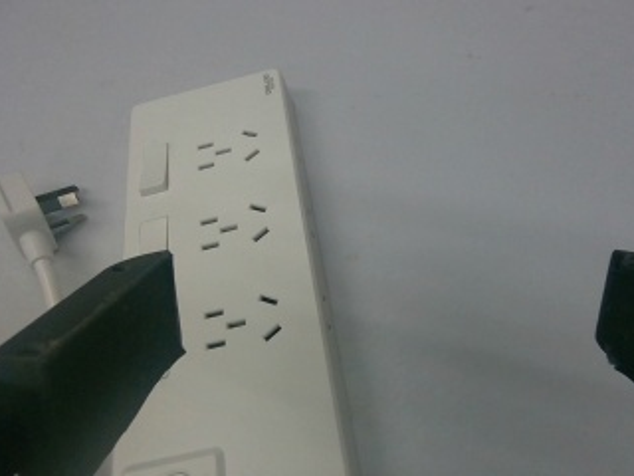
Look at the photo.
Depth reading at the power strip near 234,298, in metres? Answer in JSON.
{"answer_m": 0.181}
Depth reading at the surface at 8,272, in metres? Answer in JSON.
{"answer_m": 0.242}
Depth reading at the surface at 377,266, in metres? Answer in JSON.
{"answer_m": 0.201}
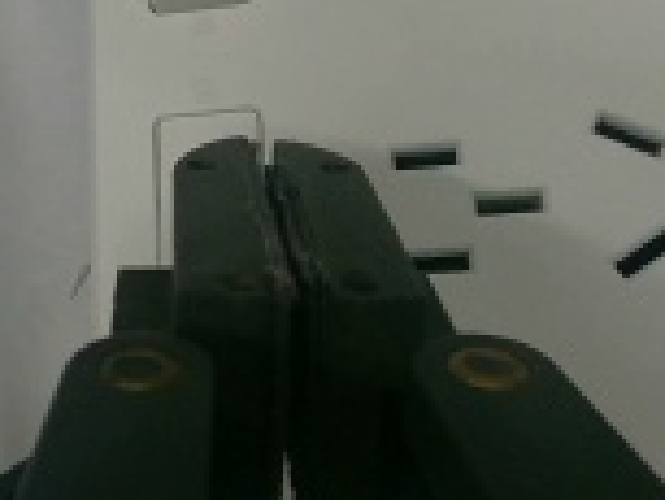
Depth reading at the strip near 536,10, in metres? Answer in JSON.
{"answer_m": 0.119}
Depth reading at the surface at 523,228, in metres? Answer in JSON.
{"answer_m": 0.115}
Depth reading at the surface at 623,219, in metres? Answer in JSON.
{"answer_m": 0.115}
